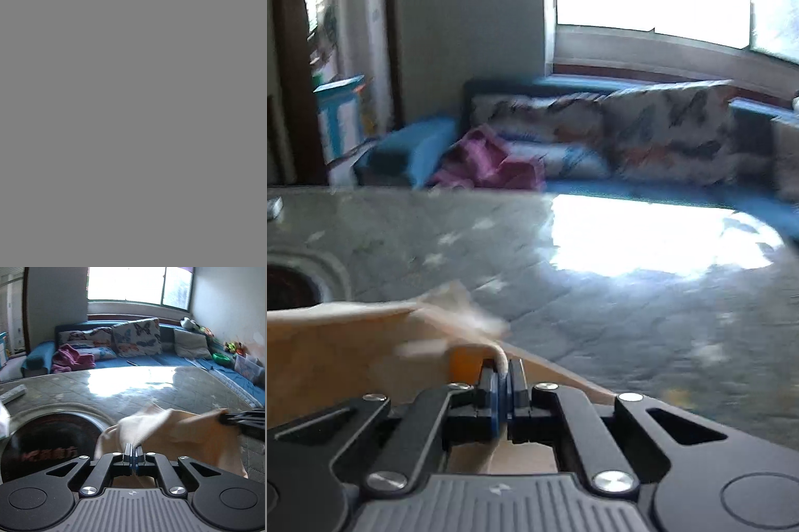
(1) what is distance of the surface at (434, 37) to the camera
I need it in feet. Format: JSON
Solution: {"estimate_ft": 5.4}
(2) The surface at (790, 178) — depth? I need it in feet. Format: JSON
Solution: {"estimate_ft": 5.0}
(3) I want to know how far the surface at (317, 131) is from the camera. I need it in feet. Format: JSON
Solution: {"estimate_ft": 7.2}
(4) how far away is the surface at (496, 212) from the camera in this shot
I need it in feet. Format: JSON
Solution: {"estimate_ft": 1.5}
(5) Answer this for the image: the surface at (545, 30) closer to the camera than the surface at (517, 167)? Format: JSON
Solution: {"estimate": false}
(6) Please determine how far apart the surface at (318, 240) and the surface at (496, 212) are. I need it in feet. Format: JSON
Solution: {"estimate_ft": 0.7}
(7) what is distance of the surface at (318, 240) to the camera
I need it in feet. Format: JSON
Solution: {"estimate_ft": 1.3}
